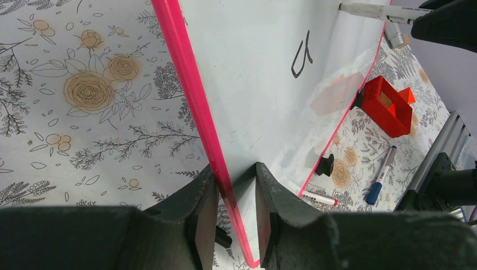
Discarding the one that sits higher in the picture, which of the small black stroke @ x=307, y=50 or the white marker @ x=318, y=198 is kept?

the white marker

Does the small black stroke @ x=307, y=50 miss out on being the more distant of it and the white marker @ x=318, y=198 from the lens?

yes

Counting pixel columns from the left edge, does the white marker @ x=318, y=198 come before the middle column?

no

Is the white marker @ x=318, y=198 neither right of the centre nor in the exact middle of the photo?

no

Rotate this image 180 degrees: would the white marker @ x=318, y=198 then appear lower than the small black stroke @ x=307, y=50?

no

